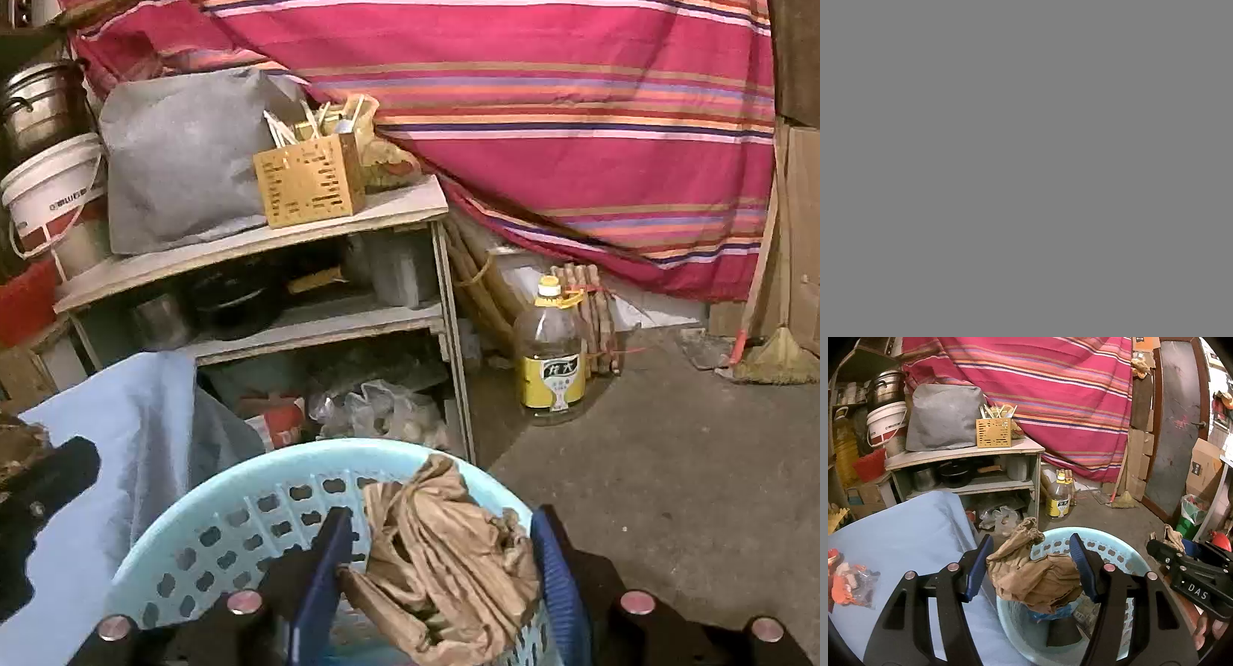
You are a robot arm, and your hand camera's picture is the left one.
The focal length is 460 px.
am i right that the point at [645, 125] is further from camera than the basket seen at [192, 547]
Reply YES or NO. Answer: YES
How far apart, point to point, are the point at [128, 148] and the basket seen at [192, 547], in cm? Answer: Roughly 79.5 cm in a straight line.
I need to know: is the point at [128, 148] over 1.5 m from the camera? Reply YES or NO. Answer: NO
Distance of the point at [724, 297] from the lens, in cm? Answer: That's 116.4 cm.
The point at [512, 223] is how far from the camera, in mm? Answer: The depth is 1091 mm.
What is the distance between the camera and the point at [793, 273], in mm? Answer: 1021 mm.
